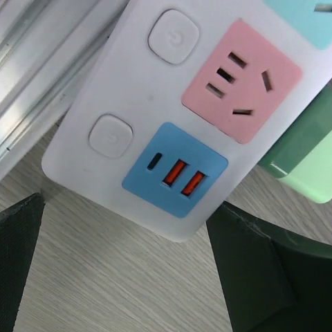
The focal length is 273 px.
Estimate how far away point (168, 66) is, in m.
0.094
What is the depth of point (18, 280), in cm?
11.7
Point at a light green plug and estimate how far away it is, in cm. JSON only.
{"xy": [315, 156], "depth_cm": 11.4}
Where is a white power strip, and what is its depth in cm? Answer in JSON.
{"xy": [138, 117], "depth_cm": 10.1}
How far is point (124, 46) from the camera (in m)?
0.092
